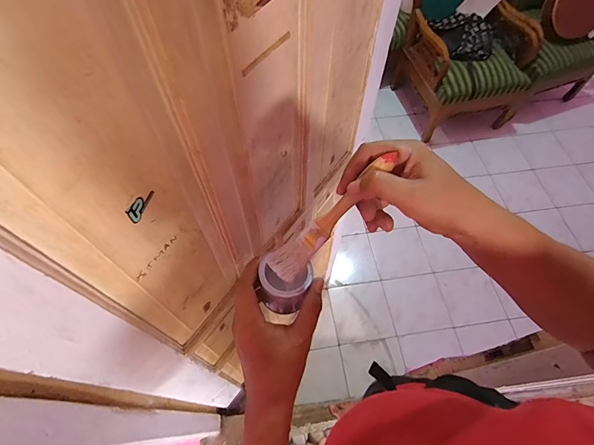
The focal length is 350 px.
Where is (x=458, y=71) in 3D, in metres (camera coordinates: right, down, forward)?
(0.988, -0.920, 2.129)

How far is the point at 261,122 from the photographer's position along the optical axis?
1.623 feet

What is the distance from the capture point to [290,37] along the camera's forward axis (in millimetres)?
439

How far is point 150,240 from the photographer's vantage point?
1.359 feet

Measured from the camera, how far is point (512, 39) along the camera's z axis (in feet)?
7.200

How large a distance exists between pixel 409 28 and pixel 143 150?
2.457 metres

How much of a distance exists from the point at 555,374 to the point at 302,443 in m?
0.918

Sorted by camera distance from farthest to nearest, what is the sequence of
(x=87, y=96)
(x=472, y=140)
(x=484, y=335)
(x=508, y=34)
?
(x=472, y=140)
(x=508, y=34)
(x=484, y=335)
(x=87, y=96)

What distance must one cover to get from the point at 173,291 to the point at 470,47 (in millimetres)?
2416

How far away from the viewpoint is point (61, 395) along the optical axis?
43.9 cm

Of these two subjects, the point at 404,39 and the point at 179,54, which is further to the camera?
the point at 404,39

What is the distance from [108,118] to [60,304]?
0.621ft

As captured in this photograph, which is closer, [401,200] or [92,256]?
[401,200]

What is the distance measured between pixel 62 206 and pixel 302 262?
0.705 feet

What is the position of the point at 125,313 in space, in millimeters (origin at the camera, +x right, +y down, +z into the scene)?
(-220, 116, 442)

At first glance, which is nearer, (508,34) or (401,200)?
(401,200)

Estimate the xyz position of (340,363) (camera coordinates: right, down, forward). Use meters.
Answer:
(0.211, 0.687, 1.690)

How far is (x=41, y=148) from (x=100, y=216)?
8.9 centimetres

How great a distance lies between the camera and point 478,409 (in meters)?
0.334

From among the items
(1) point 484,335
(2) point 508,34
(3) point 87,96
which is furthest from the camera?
(2) point 508,34

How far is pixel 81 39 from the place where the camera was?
9.25 inches

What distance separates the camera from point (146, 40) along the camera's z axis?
0.275m

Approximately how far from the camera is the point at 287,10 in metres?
0.410
